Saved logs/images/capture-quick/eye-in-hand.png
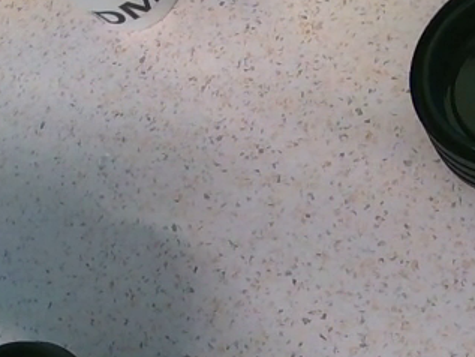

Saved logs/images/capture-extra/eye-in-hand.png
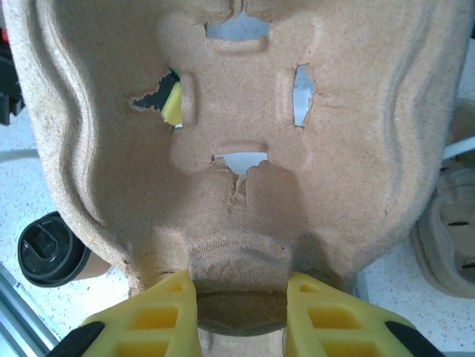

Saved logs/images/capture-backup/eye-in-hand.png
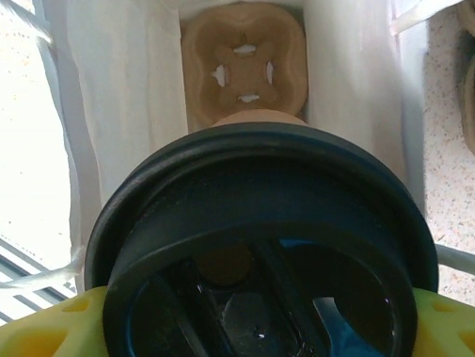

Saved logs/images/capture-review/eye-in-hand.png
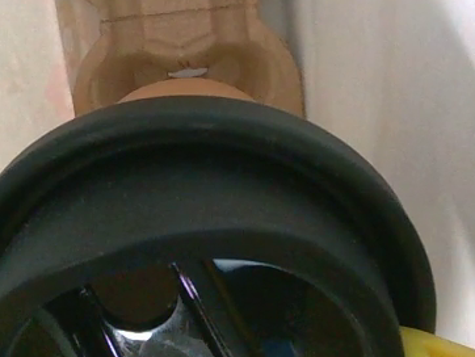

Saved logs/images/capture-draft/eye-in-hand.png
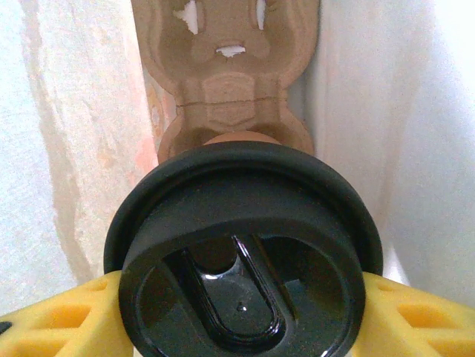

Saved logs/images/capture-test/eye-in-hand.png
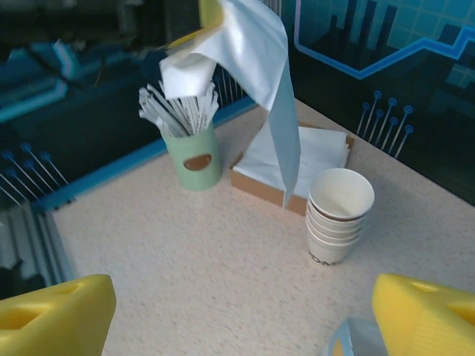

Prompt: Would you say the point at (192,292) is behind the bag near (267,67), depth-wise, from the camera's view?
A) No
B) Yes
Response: B) Yes

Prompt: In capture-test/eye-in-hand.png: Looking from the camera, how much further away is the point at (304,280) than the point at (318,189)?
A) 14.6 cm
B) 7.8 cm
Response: B) 7.8 cm

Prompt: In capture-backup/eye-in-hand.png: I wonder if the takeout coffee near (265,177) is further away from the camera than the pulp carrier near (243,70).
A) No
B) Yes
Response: A) No

